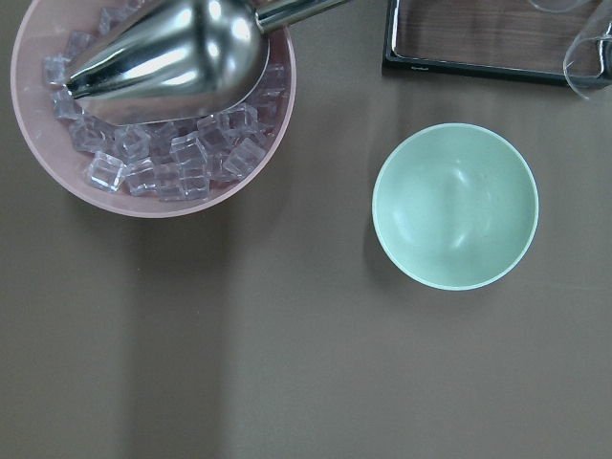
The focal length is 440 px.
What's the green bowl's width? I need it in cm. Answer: 13.5 cm, roughly.
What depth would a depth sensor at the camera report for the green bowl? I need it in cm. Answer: 40.6 cm or so.
